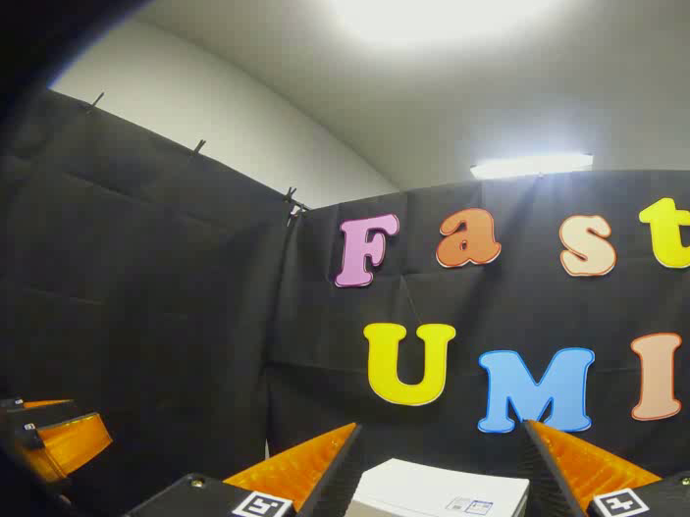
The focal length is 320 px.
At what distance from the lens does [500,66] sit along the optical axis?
70.96 inches

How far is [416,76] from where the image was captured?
2.170m

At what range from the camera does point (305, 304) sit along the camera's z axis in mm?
1276

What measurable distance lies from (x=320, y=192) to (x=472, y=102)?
5.439 ft

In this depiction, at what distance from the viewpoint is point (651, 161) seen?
1.835 meters

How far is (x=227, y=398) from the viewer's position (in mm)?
1096

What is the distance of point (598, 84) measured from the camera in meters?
1.508

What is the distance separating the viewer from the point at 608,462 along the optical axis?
59 millimetres

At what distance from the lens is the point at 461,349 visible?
2.795 feet

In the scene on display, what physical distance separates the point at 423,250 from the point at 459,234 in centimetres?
14.8

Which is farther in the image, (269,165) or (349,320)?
(269,165)

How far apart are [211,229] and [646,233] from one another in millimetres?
1673

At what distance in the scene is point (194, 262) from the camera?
1257 millimetres

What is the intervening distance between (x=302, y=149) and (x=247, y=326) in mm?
2192

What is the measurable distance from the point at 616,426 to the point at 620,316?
36.1 cm

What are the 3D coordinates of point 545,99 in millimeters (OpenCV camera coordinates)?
(1483, -1604, 1919)

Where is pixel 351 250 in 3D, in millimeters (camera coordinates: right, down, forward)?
(27, -36, 1289)

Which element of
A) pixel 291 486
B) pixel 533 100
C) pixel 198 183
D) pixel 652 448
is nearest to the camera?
pixel 291 486

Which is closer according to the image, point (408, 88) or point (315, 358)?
point (315, 358)

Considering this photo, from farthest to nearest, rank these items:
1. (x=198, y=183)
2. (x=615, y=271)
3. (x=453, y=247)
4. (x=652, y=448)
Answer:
(x=198, y=183), (x=453, y=247), (x=615, y=271), (x=652, y=448)

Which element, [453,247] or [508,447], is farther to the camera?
[453,247]

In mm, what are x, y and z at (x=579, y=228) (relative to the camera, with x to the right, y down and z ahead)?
(738, -140, 804)

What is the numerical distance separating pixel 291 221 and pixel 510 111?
2146 mm
